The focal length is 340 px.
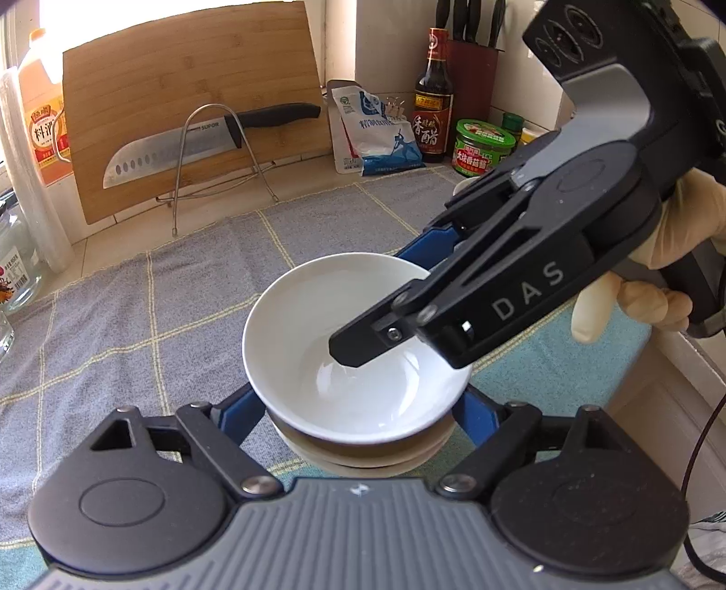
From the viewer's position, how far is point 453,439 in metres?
0.221

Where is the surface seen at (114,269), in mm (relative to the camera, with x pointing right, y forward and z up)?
(-303, 336, 43)

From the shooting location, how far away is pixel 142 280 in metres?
0.326

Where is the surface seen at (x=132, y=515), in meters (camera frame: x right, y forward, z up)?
(-0.041, 0.041, -0.038)

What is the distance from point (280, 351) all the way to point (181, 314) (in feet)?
0.617

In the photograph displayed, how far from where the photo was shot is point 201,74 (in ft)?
1.084

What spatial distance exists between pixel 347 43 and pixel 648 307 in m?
0.603

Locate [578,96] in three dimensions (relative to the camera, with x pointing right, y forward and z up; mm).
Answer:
(102, 110, 97)

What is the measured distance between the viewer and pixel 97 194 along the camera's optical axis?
311mm

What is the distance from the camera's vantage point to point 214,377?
250mm

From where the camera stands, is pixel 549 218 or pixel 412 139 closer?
pixel 549 218

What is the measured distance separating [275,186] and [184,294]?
242 millimetres

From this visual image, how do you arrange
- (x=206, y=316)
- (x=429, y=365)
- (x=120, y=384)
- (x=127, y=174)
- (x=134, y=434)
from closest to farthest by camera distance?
(x=134, y=434)
(x=429, y=365)
(x=120, y=384)
(x=206, y=316)
(x=127, y=174)

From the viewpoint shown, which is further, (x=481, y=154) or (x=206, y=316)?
(x=481, y=154)

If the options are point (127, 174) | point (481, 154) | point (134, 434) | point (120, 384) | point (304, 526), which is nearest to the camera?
point (304, 526)

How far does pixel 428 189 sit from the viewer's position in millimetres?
481

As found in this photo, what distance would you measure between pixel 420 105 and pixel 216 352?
494mm

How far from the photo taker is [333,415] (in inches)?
6.23

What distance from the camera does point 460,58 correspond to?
0.456 meters

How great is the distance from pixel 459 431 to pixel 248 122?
419 mm

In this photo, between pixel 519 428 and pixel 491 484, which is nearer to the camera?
pixel 491 484

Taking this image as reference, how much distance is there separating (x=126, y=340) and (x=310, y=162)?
16.59 inches

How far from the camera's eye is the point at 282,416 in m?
0.118
